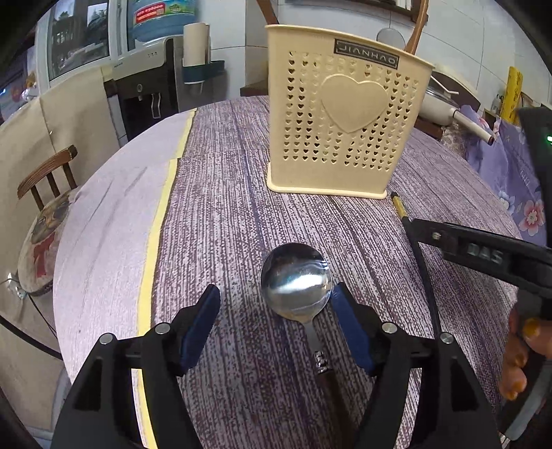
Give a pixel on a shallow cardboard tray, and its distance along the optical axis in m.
I can't tell, because I don't see any shallow cardboard tray.
the surface at <186, 115> further from lens than the surface at <277, 355>
Yes.
Locate a cream utensil holder with one point.
<345, 114>
From where this photo was taken, how far away is the spoon at <297, 282>? Answer in a sentence.
I'd say 0.11 m.
